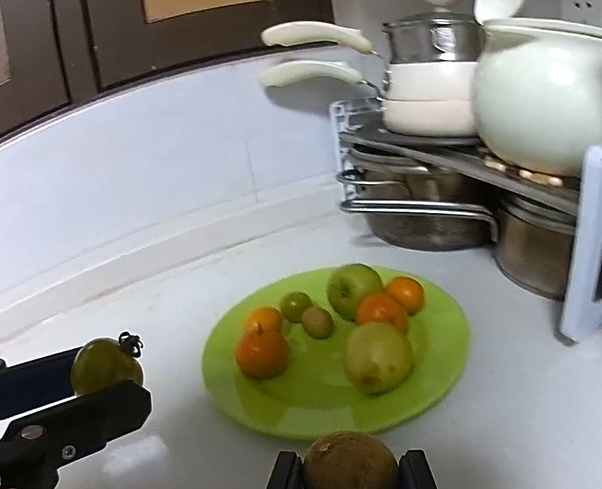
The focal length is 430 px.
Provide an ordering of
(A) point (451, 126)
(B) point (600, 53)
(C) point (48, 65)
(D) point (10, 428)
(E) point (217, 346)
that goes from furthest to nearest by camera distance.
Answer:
(C) point (48, 65)
(A) point (451, 126)
(E) point (217, 346)
(B) point (600, 53)
(D) point (10, 428)

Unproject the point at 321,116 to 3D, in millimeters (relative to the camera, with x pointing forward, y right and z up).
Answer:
(589, 25, 185)

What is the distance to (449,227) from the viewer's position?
1.497 feet

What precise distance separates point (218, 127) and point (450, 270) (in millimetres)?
341

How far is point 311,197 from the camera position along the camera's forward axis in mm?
611

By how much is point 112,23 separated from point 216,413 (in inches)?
20.73

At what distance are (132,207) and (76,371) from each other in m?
0.431

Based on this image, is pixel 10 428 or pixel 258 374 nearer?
pixel 10 428

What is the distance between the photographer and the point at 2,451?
3.29 inches

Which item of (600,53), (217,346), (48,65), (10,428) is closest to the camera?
(10,428)

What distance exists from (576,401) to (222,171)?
0.489 meters

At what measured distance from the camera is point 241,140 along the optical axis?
1.842 ft

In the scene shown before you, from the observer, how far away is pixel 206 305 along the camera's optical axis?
0.456m

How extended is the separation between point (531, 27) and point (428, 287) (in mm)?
246

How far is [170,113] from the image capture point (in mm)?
514

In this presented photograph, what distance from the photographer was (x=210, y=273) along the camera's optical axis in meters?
0.524

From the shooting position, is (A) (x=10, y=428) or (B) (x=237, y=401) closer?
(A) (x=10, y=428)

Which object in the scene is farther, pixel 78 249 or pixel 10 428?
pixel 78 249

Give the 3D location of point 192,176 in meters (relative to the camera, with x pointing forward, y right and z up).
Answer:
(0.554, -0.143, 0.094)

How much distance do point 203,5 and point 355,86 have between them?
0.845 feet

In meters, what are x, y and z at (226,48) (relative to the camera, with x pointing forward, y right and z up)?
(0.569, -0.113, 0.290)

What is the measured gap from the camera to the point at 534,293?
37.4 centimetres

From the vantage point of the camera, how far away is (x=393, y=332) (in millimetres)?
278
